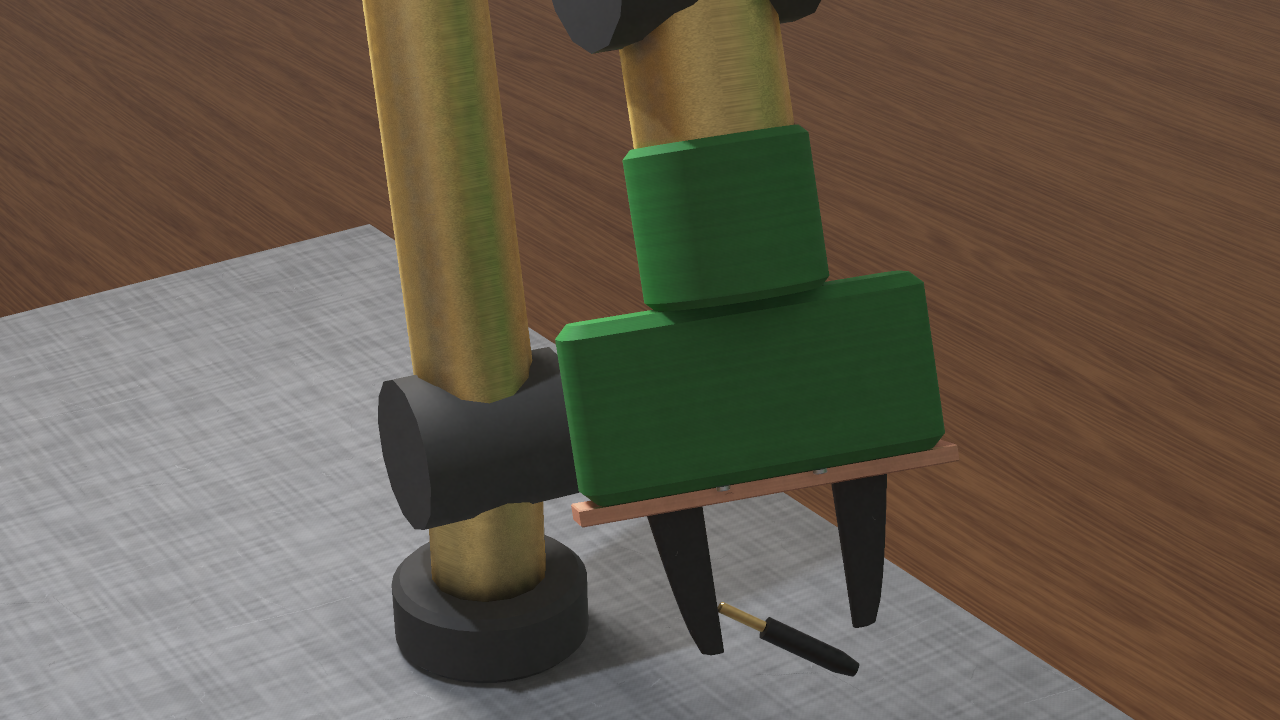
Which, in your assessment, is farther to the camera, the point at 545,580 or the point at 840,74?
the point at 840,74

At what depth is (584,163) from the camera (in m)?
3.62

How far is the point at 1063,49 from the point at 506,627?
3243 mm

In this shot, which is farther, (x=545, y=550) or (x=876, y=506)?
(x=545, y=550)

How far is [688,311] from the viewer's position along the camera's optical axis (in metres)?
0.76

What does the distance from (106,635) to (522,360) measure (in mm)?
257

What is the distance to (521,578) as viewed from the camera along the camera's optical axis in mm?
1060

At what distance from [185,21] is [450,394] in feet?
11.42

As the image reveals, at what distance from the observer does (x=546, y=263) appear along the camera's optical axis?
128.08 inches

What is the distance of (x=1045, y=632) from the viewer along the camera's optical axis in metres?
2.35

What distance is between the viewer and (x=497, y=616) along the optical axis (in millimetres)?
1046

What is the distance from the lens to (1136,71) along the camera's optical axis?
156.86 inches

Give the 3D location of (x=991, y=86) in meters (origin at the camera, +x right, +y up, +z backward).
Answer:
(0.610, 0.475, -3.924)

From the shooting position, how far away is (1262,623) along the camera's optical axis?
7.754 ft

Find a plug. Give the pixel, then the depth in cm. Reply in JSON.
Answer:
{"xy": [795, 641], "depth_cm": 77.8}

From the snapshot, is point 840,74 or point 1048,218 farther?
point 840,74

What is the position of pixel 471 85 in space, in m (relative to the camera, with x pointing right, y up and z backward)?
(-0.074, 0.120, -0.990)

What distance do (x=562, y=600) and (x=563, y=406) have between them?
96 millimetres
